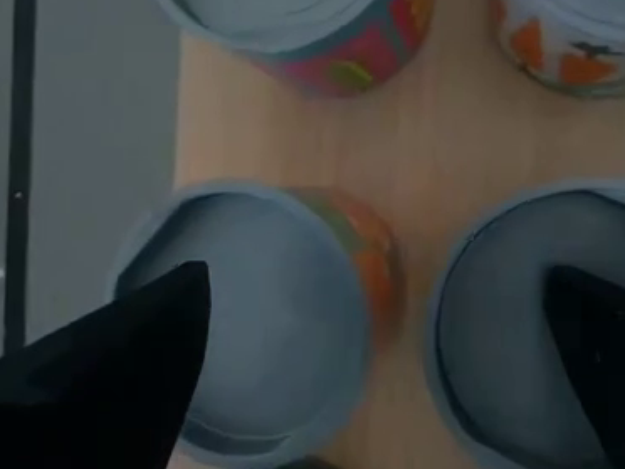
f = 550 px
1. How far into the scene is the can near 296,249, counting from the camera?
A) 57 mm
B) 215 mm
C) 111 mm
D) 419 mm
C
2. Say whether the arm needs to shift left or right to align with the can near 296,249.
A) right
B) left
B
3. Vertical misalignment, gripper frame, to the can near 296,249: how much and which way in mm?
up: 8 mm
